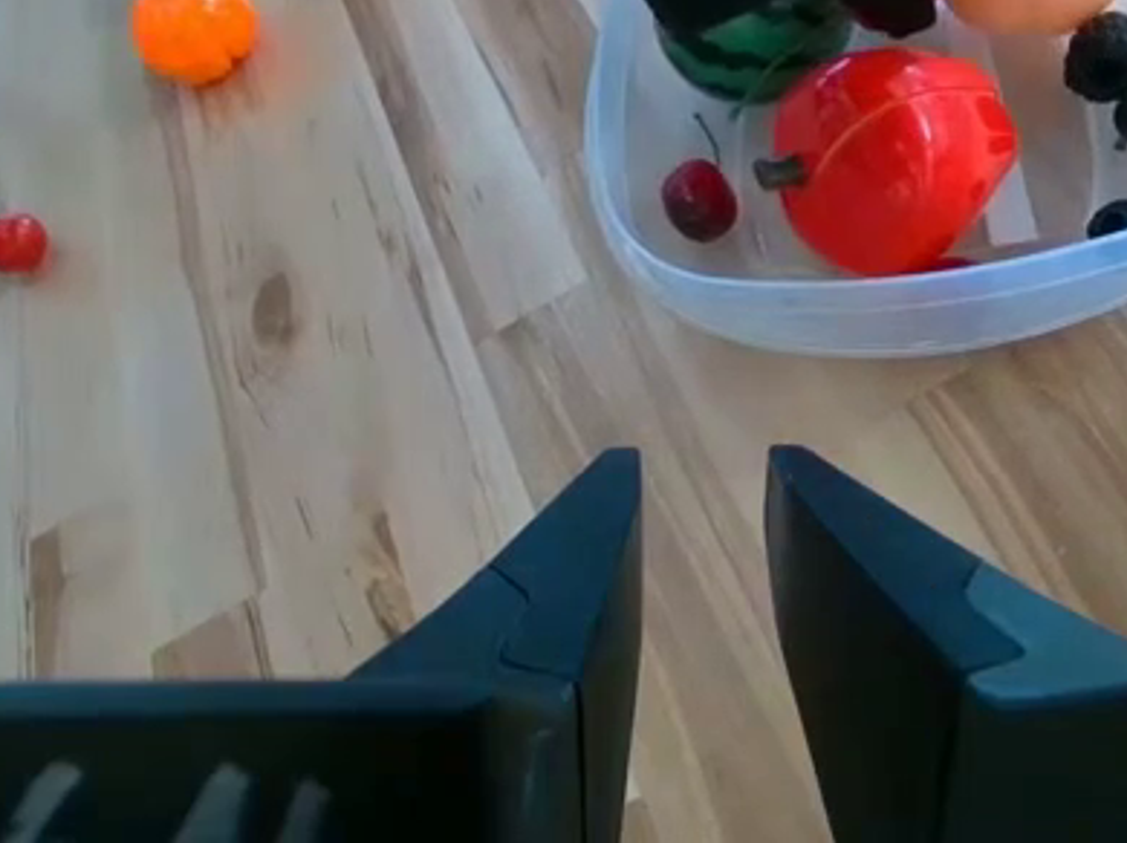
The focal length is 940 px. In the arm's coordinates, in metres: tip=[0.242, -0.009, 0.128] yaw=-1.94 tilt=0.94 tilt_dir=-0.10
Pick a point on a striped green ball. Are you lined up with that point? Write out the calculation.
Striped green ball: at (744, 59)
Spot straight below the gripper: (868, 687)
Offset right in the picture ≈ -0.010 m
Offset up in the picture ≈ 0.174 m
Picture right, in the arm's axes = (cos(yaw), sin(yaw)) = (cos(-1.94), sin(-1.94)) = (-0.361, -0.933)
Picture up, in the arm's axes = (-sin(yaw), cos(yaw)) = (0.933, -0.361)
Move = offset right * picture right + offset up * picture up = -0.010 * (-0.361, -0.933) + 0.174 * (0.933, -0.361) = (0.166, -0.053) m
New position = tip + move = (0.242, -0.009) + (0.166, -0.053) = (0.408, -0.062) m
Length of the move = sqrt(0.166^2 + (-0.053)^2) = 0.174 m
Lined up (within 0.02 m)? 0.174 >= 0.02, so no
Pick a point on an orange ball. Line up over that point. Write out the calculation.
Orange ball: at (192, 10)
Spot straight below the gripper: (868, 687)
Offset right in the picture ≈ -0.252 m
Offset up in the picture ≈ 0.292 m
Picture right, in the arm's axes = (cos(yaw), sin(yaw)) = (cos(-1.94), sin(-1.94)) = (-0.361, -0.933)
Picture up, in the arm's axes = (-sin(yaw), cos(yaw)) = (0.933, -0.361)
Move = offset right * picture right + offset up * picture up = -0.252 * (-0.361, -0.933) + 0.292 * (0.933, -0.361) = (0.363, 0.130) m
New position = tip + move = (0.242, -0.009) + (0.363, 0.130) = (0.605, 0.121) m
Length of the move = sqrt(0.363^2 + 0.130^2) = 0.386 m
Already lined up (within 0.02 m)? 0.386 >= 0.02, so no
